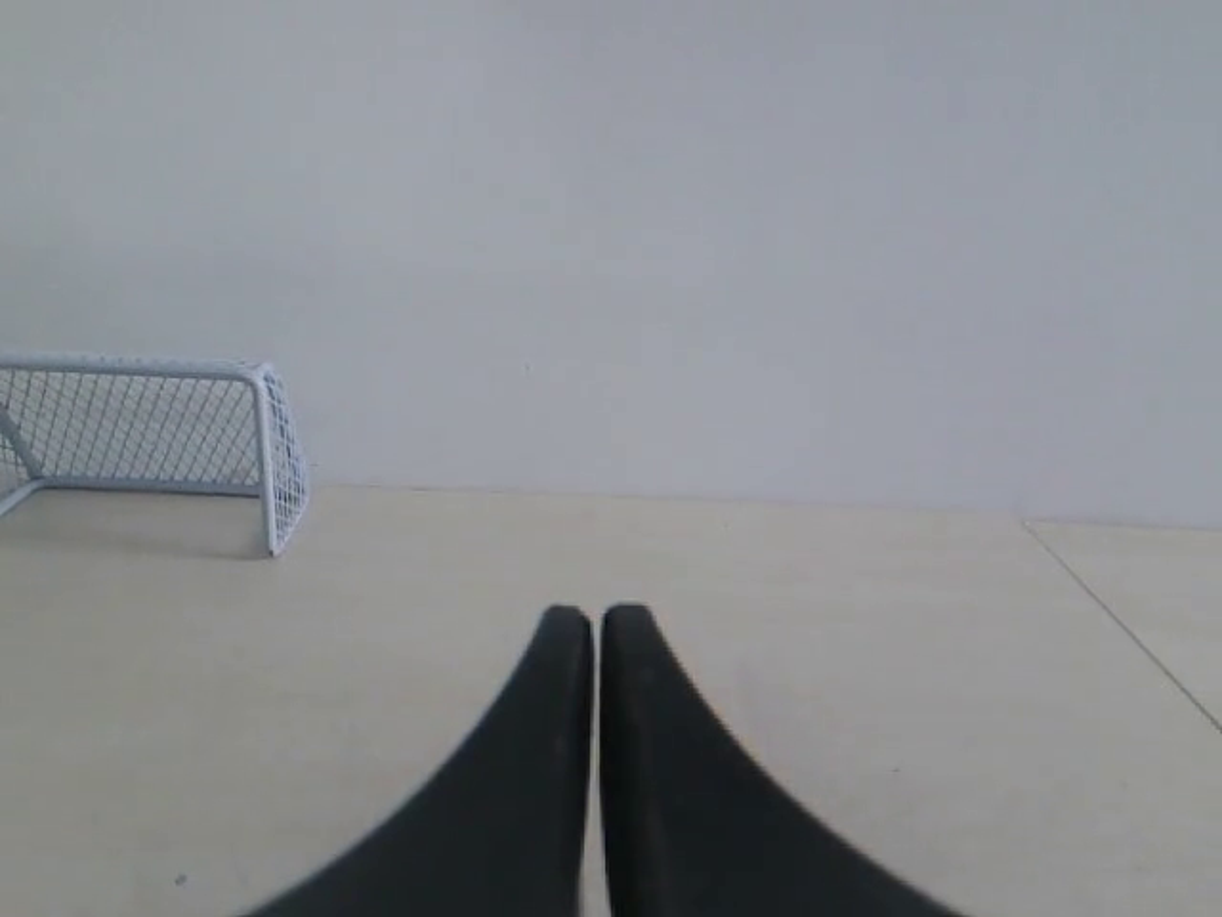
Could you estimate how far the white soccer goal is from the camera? 652 mm
